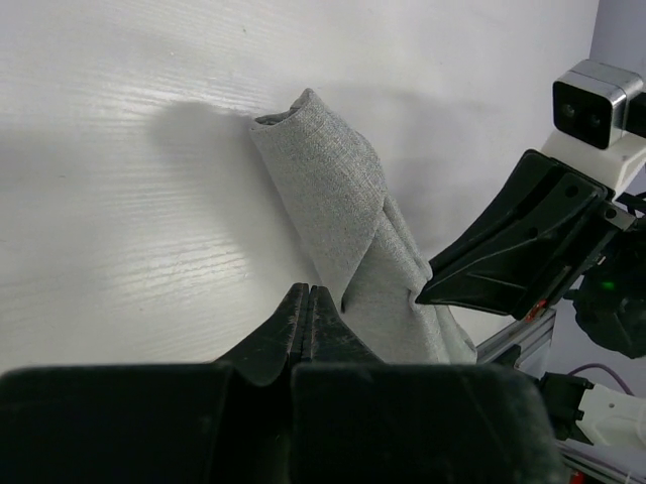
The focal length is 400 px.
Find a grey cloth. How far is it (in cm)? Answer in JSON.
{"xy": [324, 166], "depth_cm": 21.6}
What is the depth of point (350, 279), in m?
0.25
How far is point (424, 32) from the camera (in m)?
0.35
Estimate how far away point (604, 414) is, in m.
0.50
